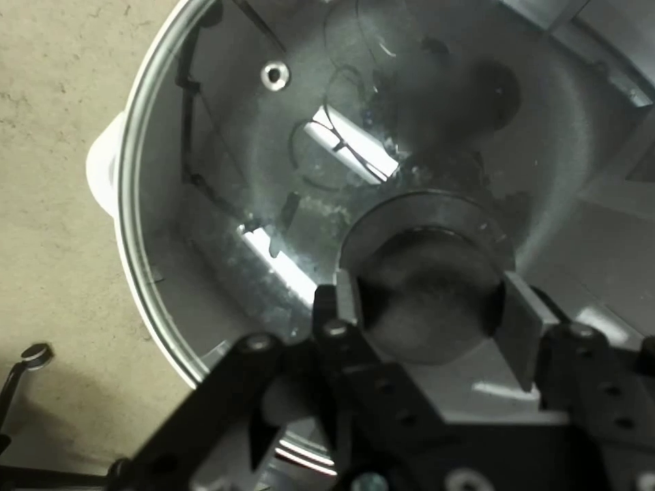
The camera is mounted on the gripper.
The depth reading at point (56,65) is 1.2 m.
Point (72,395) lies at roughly 1.6 m from the camera.
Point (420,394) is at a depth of 0.1 m.
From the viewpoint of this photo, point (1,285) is 1.4 m away.
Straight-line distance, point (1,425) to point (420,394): 1.7 m.
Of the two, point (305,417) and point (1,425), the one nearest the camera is point (305,417).
